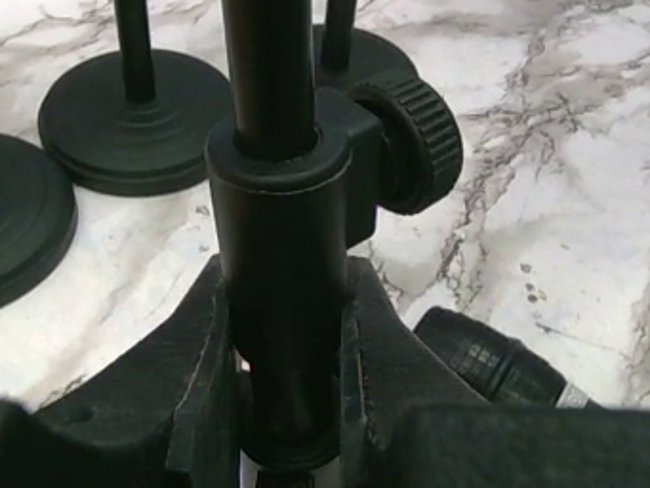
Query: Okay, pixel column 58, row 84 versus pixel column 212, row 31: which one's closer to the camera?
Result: pixel column 58, row 84
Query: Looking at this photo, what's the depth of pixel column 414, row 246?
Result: roughly 0.384 metres
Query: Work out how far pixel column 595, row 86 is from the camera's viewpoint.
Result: roughly 0.488 metres
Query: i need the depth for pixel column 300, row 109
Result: roughly 0.091 metres
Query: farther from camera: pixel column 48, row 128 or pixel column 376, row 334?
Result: pixel column 48, row 128
